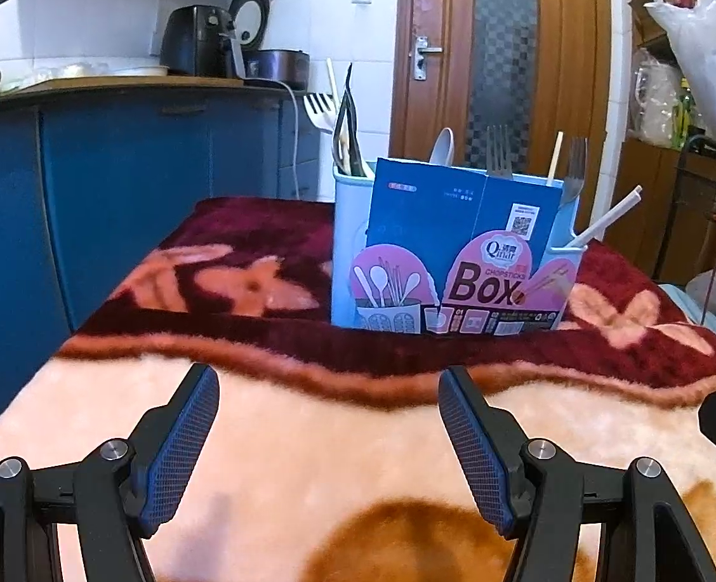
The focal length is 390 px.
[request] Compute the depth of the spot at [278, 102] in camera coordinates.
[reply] 1128 millimetres
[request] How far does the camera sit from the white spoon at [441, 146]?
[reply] 259 millimetres
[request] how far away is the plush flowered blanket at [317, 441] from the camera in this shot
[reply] 177 millimetres
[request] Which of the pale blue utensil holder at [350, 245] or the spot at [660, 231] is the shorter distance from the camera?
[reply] the pale blue utensil holder at [350, 245]
